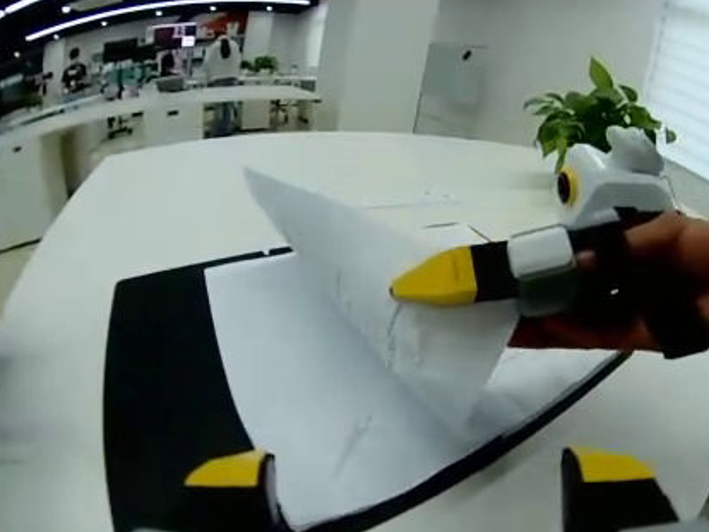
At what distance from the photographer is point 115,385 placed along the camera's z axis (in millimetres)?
235

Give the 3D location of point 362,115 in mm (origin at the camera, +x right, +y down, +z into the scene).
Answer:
(28, -1246, 2812)

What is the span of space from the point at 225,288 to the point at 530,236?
0.958ft

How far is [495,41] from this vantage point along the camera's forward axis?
2.65 metres

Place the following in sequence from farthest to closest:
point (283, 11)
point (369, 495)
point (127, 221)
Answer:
point (283, 11), point (127, 221), point (369, 495)

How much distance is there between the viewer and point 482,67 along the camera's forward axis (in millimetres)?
2798

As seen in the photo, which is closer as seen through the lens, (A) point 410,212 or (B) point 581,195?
(B) point 581,195

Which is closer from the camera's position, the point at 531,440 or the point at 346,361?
the point at 531,440

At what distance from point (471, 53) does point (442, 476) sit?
3.52 m

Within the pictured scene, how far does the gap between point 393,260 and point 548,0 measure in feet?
10.73

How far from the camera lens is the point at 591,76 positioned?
72.2cm

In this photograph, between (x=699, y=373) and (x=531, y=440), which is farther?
(x=699, y=373)

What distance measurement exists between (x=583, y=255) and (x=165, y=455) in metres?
0.28

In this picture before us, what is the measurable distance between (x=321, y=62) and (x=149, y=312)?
3138 mm

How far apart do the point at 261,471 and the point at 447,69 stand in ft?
12.26

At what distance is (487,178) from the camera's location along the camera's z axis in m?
0.81

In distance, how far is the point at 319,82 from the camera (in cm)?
292.2

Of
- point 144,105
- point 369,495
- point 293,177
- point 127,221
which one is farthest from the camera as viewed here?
point 144,105

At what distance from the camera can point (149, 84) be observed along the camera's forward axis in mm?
2598

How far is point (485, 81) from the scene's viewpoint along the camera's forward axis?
9.370ft

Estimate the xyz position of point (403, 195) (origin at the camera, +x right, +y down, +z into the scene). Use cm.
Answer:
(8.4, -12.5, 62.8)

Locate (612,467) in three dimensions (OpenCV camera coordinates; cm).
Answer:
(7.0, 5.7, 7.0)

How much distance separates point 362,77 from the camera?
2616mm
